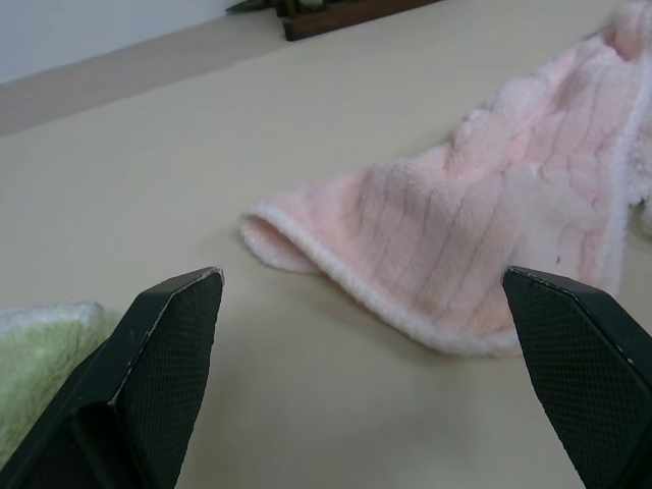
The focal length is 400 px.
Ranking point (643, 346) and point (549, 98) by distance from the camera, which comes out farther? -> point (549, 98)
